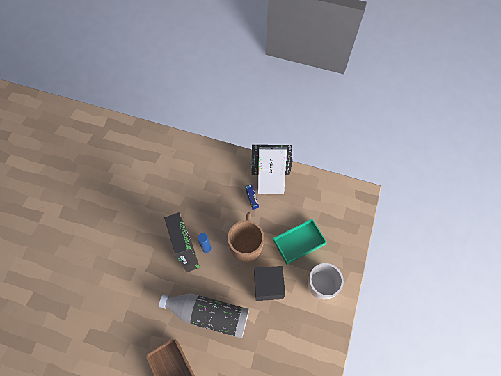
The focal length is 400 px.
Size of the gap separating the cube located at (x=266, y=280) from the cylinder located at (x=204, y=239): 12 cm
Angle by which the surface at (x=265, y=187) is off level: 59 deg
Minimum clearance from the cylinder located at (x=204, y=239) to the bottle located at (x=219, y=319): 10 cm
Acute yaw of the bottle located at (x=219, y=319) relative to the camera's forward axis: 76 deg
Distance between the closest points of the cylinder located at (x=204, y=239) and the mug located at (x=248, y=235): 4 cm
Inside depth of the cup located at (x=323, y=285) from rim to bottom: 5 cm
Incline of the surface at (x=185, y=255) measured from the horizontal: 90 deg
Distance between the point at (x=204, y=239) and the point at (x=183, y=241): 9 cm
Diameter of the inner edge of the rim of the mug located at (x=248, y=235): 7 cm
